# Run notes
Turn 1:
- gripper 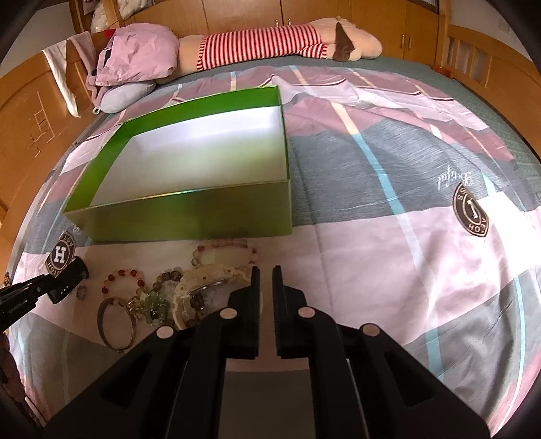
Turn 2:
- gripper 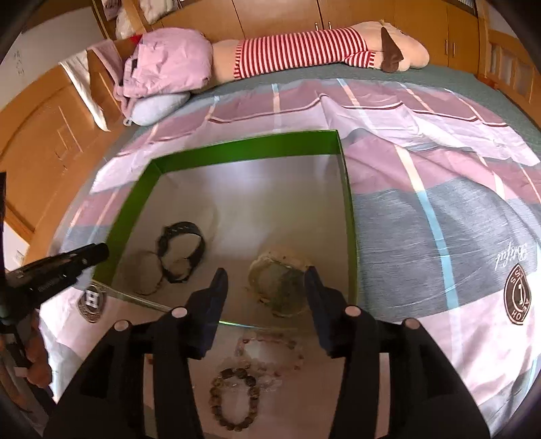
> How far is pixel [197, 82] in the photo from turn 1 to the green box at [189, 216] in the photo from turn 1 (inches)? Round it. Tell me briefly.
Straight line: 22 inches.
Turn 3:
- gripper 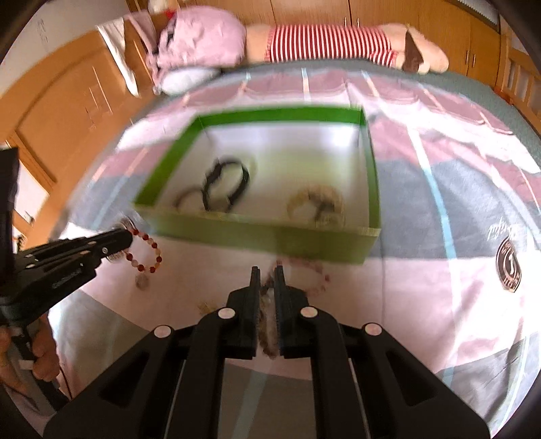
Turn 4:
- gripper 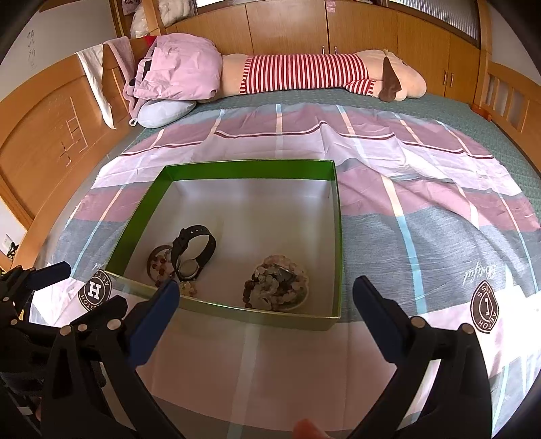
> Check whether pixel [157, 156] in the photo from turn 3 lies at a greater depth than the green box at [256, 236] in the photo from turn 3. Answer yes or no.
yes
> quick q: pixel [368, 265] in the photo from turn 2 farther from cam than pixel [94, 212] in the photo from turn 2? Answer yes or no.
no
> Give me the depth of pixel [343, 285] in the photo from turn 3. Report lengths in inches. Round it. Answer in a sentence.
The camera is 8 inches from pixel [343, 285] in the photo from turn 3.
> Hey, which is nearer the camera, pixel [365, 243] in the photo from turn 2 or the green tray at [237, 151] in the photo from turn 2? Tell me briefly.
Closer: pixel [365, 243] in the photo from turn 2
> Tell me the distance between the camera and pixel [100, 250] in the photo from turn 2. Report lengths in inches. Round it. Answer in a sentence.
I'd say 6 inches.
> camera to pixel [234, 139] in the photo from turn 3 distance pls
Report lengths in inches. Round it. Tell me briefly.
Around 14 inches.
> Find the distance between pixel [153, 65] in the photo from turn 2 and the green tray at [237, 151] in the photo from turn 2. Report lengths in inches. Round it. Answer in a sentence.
I'd say 23 inches.
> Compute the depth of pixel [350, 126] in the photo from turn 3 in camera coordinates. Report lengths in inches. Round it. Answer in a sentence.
Pixel [350, 126] in the photo from turn 3 sits about 11 inches away.
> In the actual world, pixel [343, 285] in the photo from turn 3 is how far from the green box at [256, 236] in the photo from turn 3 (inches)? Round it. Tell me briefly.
Just about 4 inches.
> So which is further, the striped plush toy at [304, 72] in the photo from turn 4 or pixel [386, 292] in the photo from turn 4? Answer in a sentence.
That would be the striped plush toy at [304, 72] in the photo from turn 4.
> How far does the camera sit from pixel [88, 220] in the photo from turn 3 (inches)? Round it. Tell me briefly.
Approximately 14 inches.
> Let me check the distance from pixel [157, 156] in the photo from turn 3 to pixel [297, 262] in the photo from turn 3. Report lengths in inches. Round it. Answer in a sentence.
It's about 15 inches.
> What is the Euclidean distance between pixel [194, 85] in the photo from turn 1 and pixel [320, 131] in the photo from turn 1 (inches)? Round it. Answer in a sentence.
It comes to 19 inches.
